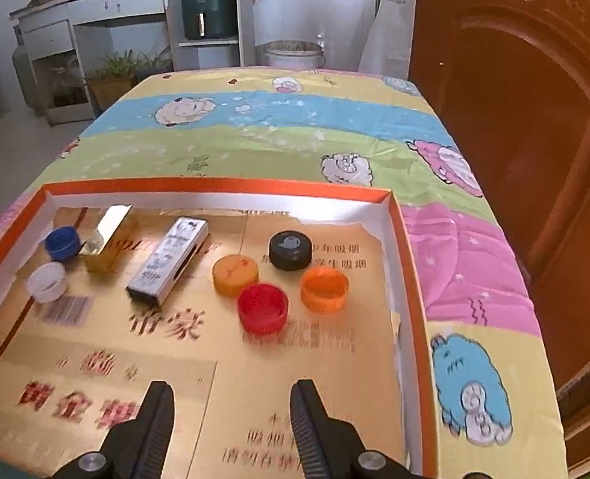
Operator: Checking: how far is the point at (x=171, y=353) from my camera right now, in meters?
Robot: It's about 0.194 m away.
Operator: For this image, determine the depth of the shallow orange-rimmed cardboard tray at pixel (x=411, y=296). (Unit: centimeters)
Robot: Looks like 21.0 cm.
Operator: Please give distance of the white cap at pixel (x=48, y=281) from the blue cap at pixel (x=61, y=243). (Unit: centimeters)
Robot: The distance is about 3.9 cm.
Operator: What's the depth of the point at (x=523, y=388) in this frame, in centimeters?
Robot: It's 19.4 cm away.
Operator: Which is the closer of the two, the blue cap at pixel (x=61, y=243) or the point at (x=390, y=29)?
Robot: The blue cap at pixel (x=61, y=243) is nearer the lens.
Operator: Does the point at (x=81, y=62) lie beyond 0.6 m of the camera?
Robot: yep
